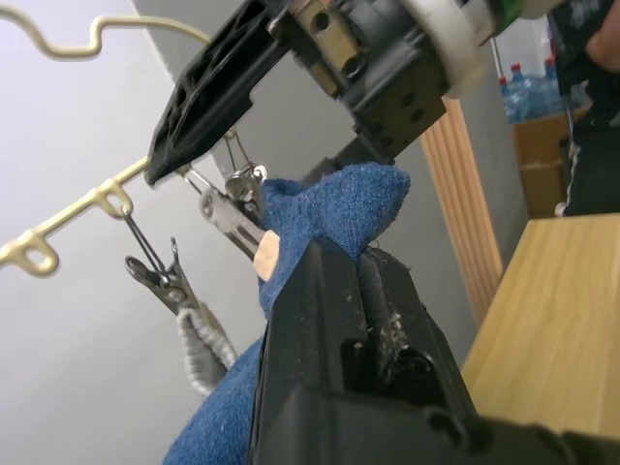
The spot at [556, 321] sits 34.0 centimetres from the camera.
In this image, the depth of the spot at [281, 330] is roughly 6.6 centimetres.
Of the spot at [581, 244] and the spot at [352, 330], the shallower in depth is the spot at [352, 330].
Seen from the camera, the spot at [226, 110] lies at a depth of 12.8 centimetres.
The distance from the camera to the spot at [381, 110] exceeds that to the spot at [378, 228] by 4.2 centimetres.
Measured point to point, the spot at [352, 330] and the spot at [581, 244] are 42.8 centimetres apart.
